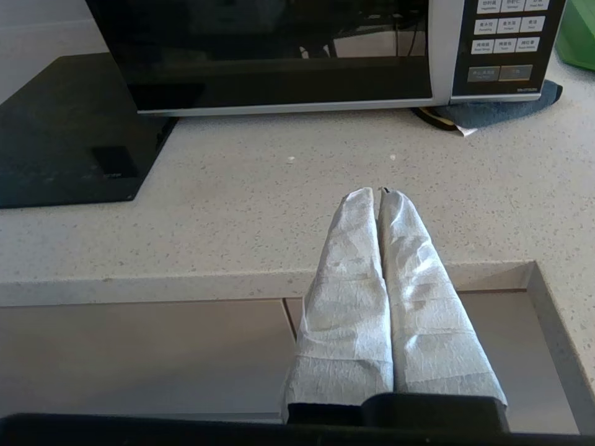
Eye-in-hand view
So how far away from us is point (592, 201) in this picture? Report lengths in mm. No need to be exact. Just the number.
343
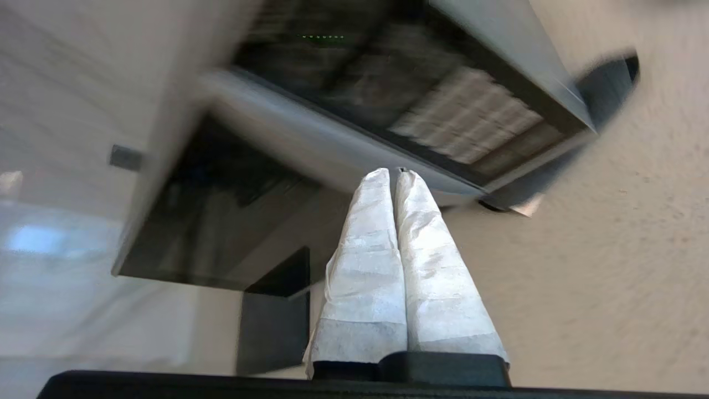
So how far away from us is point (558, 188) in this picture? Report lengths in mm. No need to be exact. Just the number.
296
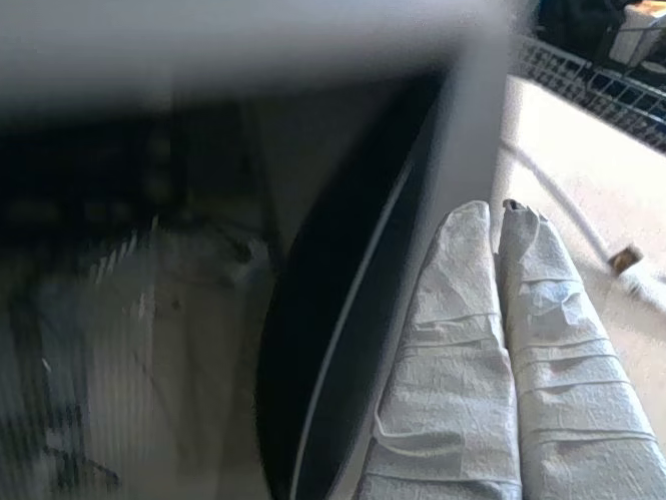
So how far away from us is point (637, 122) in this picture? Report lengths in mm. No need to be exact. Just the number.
1222
